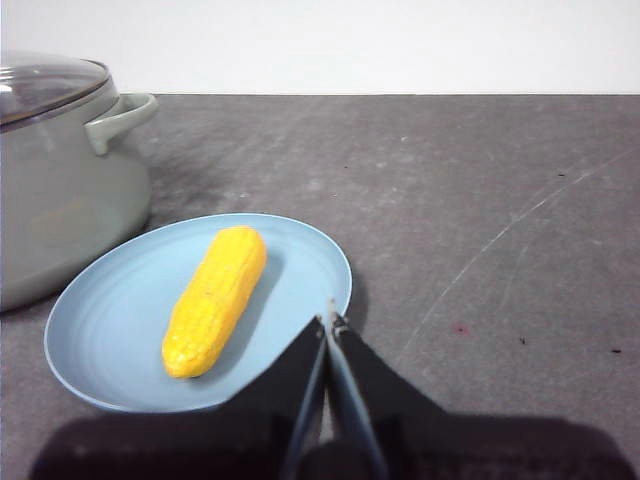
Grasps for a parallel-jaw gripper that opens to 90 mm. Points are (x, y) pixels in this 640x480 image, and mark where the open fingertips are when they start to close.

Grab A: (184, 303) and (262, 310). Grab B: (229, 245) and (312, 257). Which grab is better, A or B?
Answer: A

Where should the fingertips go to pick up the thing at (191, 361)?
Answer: [[194, 267], [277, 295]]

